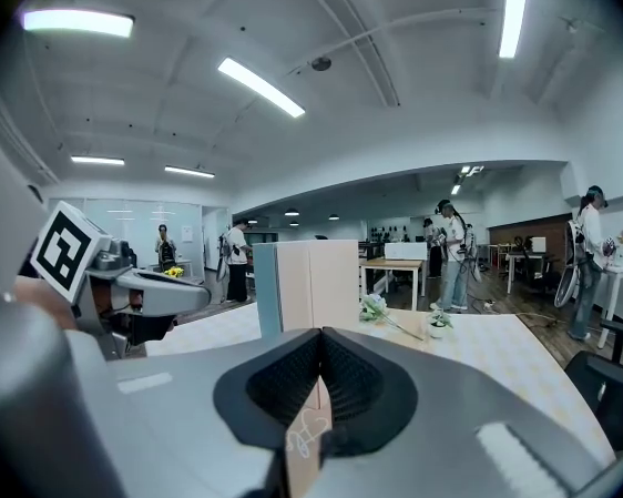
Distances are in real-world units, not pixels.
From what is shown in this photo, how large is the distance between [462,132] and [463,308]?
2.628 meters

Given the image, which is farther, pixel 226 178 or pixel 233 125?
pixel 226 178

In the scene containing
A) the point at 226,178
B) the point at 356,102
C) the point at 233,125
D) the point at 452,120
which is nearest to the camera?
the point at 452,120

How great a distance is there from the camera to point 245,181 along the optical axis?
15.739 ft

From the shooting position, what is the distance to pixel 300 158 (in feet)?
11.222

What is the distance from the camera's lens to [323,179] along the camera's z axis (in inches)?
124.01

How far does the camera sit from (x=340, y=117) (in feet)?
8.871

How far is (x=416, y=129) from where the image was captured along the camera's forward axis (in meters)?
2.001

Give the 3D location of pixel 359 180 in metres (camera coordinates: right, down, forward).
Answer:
(0.839, -1.212, 2.744)

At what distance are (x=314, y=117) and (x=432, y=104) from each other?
7.200ft

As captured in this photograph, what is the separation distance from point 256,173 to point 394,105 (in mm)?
3740

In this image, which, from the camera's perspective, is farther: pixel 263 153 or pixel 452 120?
pixel 263 153

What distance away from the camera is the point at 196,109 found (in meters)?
2.319

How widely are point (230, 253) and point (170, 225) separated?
2685 mm

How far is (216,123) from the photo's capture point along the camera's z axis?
113.12 inches

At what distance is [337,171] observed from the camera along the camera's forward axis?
2936 millimetres

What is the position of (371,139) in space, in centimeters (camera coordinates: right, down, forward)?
(101.8, -189.5, 246.3)

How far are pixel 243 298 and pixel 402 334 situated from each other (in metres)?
3.105

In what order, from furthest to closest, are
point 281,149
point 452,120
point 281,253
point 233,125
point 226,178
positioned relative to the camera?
point 226,178 → point 281,149 → point 233,125 → point 452,120 → point 281,253

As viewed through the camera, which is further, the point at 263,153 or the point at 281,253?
the point at 263,153

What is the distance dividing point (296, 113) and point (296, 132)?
1.704m

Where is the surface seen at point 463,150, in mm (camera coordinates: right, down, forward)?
(2148, -1412, 1628)

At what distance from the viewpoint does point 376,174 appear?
8.236ft
